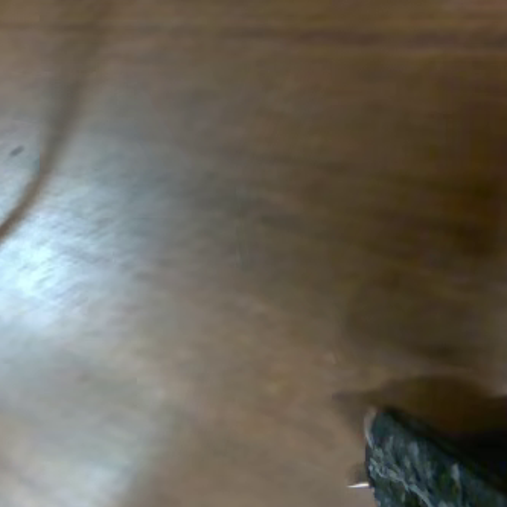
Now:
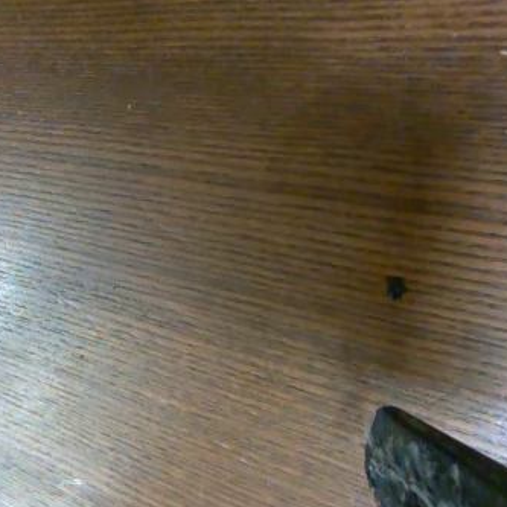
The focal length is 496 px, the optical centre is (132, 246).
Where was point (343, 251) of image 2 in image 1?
[504, 116]
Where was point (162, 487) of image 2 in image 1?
[251, 400]
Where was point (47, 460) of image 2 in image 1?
[126, 371]
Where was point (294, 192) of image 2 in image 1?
[442, 44]
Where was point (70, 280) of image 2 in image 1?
[154, 175]
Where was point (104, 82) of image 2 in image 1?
out of view
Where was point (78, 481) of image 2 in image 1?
[158, 393]
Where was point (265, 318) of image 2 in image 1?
[390, 207]
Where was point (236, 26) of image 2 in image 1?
out of view
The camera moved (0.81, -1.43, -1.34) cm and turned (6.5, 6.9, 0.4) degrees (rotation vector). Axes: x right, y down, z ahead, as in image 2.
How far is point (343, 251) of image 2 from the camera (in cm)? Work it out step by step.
In image 1: (504, 116)
Lens distortion: too large to triangulate
Depth by eye ≈ 11.0 cm
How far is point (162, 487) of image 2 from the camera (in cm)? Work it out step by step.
In image 1: (251, 400)
Lens distortion: small
Corrected for the turn = (251, 400) rotated by (-6.5, -6.9, -0.4) degrees = (194, 459)
Parallax in x = 194 - 162 = 32 px
Pixels from centre = 194 - 132 = 62 px
Depth = (focal length * move right - pixels from centre * move ahead) / parallax = (496 * 0.81 - 62 * (-1.34)) / 32 = (401.76 - (-83.08)) / 32 = 484.84 / 32 = 15.2 cm
